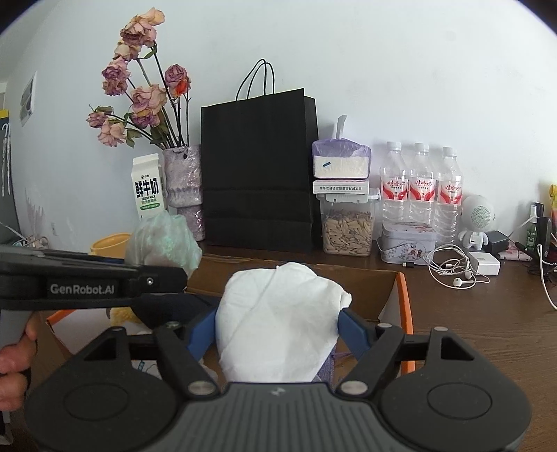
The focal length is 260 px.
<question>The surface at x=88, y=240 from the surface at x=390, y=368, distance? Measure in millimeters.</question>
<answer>1363mm</answer>
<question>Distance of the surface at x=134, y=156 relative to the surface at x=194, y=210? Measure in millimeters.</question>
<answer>389mm</answer>
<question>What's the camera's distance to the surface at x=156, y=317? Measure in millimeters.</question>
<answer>204mm</answer>
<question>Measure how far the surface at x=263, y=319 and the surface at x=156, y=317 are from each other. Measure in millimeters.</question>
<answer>126mm</answer>
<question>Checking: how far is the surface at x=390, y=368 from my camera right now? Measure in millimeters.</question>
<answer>69mm</answer>
